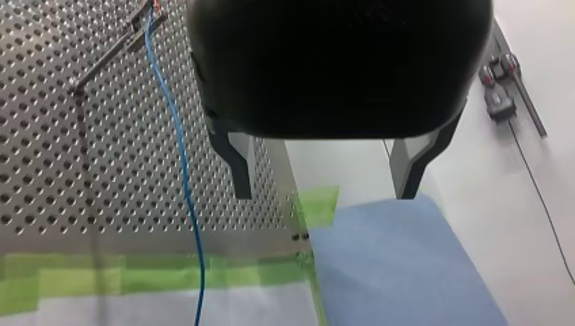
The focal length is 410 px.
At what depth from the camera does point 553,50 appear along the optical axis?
1097 millimetres

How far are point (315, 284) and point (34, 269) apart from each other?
17.66 inches

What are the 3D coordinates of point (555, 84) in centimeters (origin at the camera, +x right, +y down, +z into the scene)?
(70.2, -24.3, 110.3)

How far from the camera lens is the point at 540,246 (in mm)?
1102

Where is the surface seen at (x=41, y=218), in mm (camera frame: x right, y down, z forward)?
(-243, 41, 401)

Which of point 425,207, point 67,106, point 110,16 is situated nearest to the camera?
point 67,106

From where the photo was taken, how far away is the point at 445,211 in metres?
1.272

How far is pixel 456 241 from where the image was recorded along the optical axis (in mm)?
1044

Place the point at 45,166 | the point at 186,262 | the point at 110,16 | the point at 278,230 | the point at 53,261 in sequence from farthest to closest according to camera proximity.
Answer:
1. the point at 278,230
2. the point at 110,16
3. the point at 186,262
4. the point at 45,166
5. the point at 53,261

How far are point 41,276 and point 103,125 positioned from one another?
191mm

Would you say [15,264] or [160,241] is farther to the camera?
[160,241]

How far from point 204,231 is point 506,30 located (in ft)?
3.488

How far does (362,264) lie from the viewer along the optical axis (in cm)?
90.4

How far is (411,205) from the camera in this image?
1.070 metres

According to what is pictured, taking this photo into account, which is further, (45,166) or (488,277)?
(488,277)

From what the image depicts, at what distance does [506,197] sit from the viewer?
3.851 ft

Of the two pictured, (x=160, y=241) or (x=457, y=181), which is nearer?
(x=160, y=241)

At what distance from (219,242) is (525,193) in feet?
3.097

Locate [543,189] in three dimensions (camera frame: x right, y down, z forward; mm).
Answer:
(680, 37, 1122)

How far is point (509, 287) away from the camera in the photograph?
113.0 cm

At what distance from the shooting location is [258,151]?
0.723 m

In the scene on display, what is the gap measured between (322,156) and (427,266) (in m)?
0.450

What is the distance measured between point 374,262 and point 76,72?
0.689 metres
